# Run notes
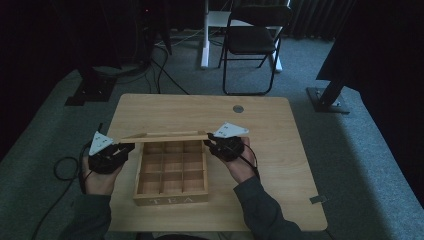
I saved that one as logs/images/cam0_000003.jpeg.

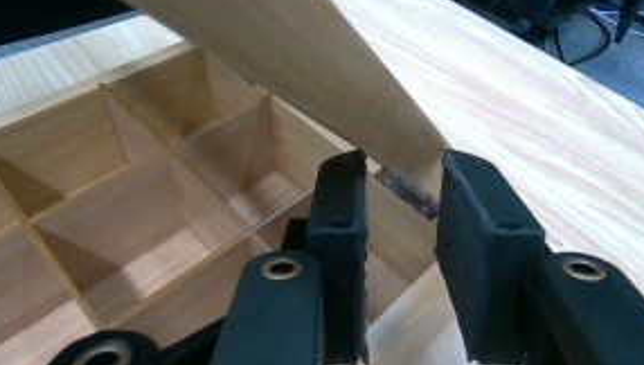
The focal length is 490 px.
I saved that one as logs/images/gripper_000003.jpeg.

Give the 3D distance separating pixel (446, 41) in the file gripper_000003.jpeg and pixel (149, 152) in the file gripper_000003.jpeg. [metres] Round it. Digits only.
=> 0.31
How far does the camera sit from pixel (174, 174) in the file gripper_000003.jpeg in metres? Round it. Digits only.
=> 0.26
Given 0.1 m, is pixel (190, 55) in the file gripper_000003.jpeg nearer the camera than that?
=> No.
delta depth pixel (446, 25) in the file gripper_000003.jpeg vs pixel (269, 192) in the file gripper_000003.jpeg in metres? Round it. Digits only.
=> 0.16
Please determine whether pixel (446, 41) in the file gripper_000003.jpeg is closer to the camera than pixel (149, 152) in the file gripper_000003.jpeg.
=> No.
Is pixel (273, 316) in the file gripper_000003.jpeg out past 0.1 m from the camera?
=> No.
